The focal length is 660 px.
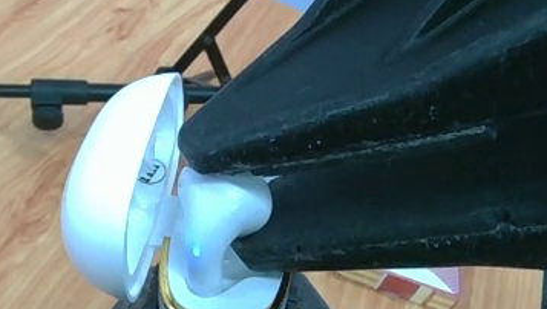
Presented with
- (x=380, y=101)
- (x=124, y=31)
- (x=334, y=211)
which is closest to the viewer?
(x=380, y=101)

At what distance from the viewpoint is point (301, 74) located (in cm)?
10.0

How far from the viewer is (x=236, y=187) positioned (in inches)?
4.15

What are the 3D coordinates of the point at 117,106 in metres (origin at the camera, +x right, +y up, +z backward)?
(-0.028, 0.008, -0.117)

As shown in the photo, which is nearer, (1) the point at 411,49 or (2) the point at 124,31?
(1) the point at 411,49

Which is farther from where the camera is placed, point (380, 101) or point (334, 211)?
point (334, 211)

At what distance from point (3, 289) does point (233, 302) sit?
33.7 cm

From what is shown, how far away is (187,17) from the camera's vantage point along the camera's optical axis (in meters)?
0.668

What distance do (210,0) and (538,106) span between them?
0.652m

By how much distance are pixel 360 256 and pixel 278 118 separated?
0.082 feet

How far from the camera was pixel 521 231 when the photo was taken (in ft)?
0.294

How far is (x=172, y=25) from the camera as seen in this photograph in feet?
2.139

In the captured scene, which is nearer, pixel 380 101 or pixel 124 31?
pixel 380 101

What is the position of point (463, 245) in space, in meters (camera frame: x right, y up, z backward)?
(0.027, -0.013, -0.094)

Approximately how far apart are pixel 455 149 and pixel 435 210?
1.1cm

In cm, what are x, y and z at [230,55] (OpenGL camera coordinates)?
(-4.2, 9.4, -64.4)

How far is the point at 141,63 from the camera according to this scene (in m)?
0.596

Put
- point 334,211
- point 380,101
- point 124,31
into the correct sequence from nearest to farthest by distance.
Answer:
point 380,101 < point 334,211 < point 124,31

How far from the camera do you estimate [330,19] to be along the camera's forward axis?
0.353 feet

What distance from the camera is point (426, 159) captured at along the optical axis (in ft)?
0.338

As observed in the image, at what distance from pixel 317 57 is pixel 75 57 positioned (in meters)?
0.509

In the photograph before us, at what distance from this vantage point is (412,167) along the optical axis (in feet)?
0.339

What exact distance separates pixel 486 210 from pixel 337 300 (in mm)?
390
